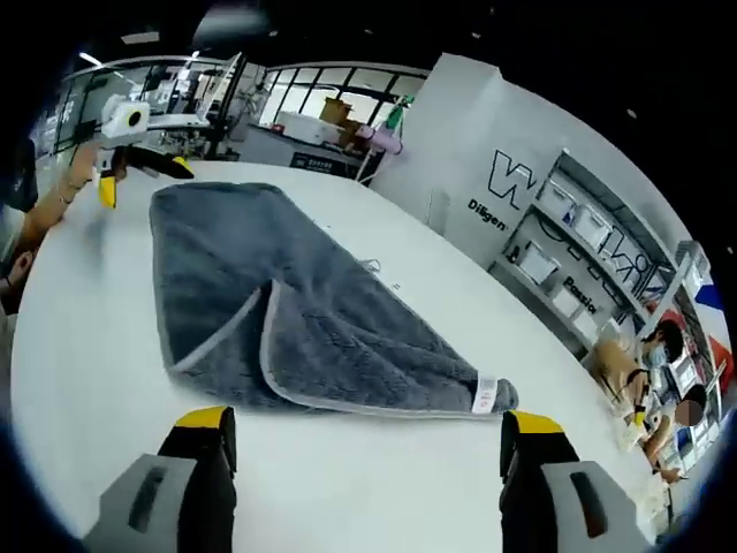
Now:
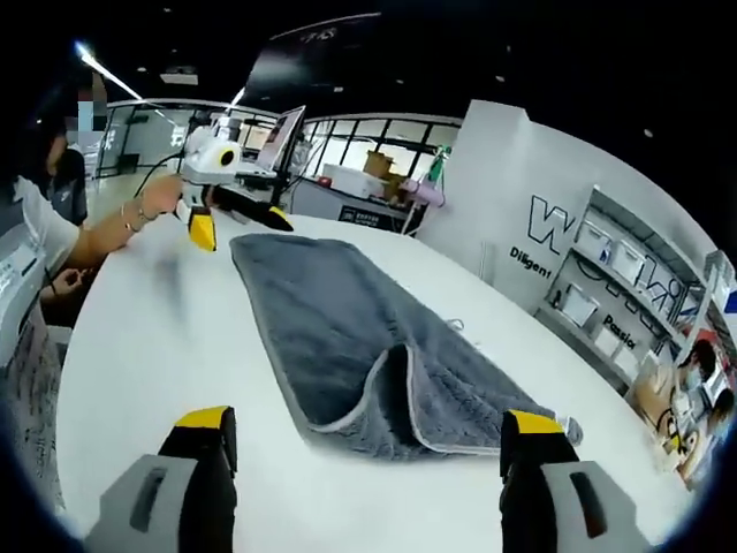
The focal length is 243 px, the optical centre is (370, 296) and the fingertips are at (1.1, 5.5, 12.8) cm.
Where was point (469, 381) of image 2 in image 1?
[367, 327]
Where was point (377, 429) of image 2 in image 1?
[226, 371]
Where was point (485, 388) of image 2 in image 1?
[386, 336]
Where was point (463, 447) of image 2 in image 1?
[335, 402]
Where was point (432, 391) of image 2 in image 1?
[304, 334]
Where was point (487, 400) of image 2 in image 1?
[382, 349]
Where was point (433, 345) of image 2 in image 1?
[332, 285]
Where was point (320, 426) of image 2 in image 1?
[173, 366]
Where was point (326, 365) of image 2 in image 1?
[204, 306]
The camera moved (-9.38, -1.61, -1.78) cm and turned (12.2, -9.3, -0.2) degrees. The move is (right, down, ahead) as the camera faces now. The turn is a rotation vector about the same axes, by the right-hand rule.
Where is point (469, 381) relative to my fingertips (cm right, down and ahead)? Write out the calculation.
Match in image 1: (367, 327)
Lens distortion: too large to triangulate
Estimated depth ~ 30.2 cm
Right of the camera ~ 13.6 cm
Down from the camera ~ 11.9 cm
Offset = (right, down, depth) - fingertips = (13.6, 11.9, 30.2) - (1.1, 5.5, 12.8) = (12.5, 6.4, 17.4) cm
Would the fingertips close on that exact spot? no
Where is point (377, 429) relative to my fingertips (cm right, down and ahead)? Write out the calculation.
Match in image 1: (226, 371)
Lens distortion: too large to triangulate
Estimated depth ~ 19.3 cm
Right of the camera ~ 0.6 cm
Down from the camera ~ 11.9 cm
Offset = (right, down, depth) - fingertips = (0.6, 11.9, 19.3) - (1.1, 5.5, 12.8) = (-0.5, 6.4, 6.5) cm
Would the fingertips close on that exact spot? no
